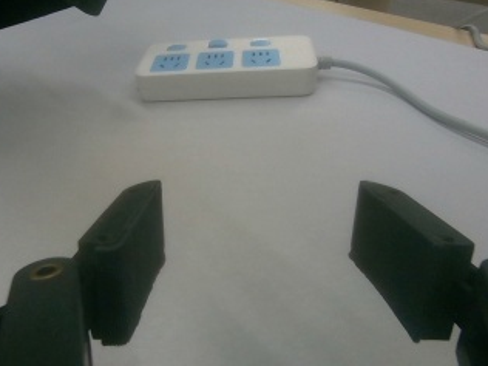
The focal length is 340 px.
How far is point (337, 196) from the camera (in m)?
0.22
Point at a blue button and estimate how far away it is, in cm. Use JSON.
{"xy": [216, 44], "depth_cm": 32.2}
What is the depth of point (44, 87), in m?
0.34
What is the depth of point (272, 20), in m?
0.42
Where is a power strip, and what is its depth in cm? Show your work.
Pixel: (238, 68)
Endpoints: (136, 72), (316, 64)
Size in pixels = √((316 - 136)² + (72 - 64)²) = 180 px
True size ≈ 16.0 cm
Distance = focal length × true size / size in pixels = 340 × 16.0 / 180 = 30.2 cm
